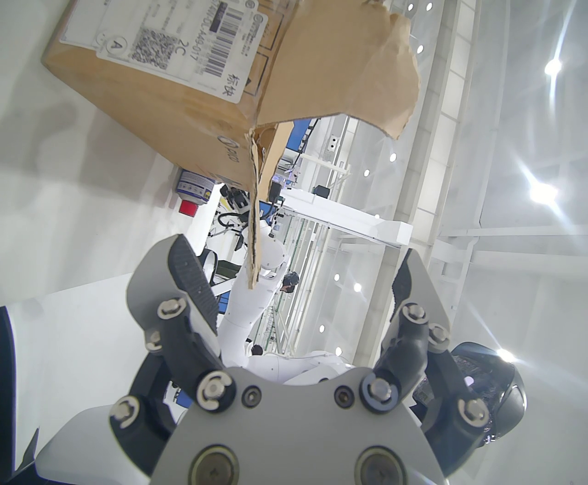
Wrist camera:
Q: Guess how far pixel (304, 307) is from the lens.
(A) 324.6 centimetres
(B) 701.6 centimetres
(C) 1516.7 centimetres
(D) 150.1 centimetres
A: B
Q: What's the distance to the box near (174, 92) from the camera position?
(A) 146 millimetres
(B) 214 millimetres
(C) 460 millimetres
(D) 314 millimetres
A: A
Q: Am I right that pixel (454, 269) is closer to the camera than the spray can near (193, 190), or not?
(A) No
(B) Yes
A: A
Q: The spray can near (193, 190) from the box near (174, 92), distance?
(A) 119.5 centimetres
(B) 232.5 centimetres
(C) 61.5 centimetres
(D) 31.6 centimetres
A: D
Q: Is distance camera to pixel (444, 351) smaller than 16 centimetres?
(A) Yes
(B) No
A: A
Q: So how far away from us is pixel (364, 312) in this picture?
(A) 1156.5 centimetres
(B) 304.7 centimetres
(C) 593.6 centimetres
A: C
